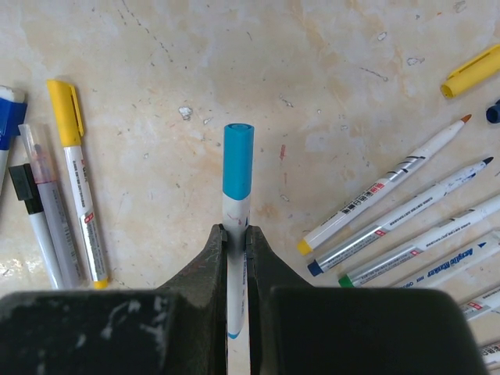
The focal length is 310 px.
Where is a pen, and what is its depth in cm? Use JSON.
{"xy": [63, 93], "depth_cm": 18.9}
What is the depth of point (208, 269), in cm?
9.2
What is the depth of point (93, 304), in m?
0.033
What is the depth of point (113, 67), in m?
0.194
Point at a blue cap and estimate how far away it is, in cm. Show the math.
Pixel: (238, 134)
Endpoints: (237, 199), (239, 123)
Size in the image = √((239 - 237)² + (199 - 123)²) = 76 px
True size ≈ 3.1 cm
Distance from the camera = focal length × true size / size in the image = 310 × 3.1 / 76 = 12.6 cm
